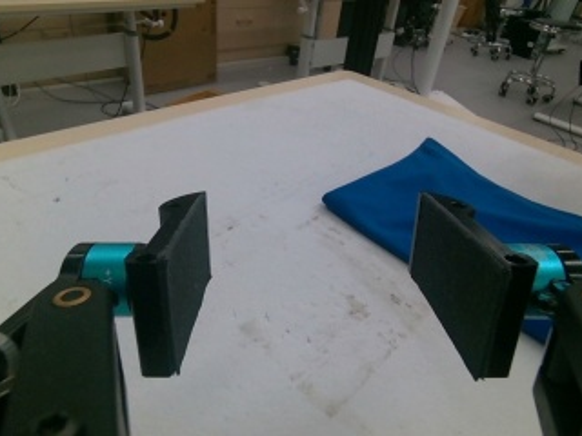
1. In terms of distance from the camera, does the spot at (x=379, y=131) exceed the spot at (x=562, y=68)? (Y/N)
N.
2. How far is the spot at (x=402, y=366) from where the picture was taken? No need to be exact.
24 centimeters.
3. The spot at (x=55, y=215): how much farther than the spot at (x=468, y=317)? No need to be exact.
23 centimeters.
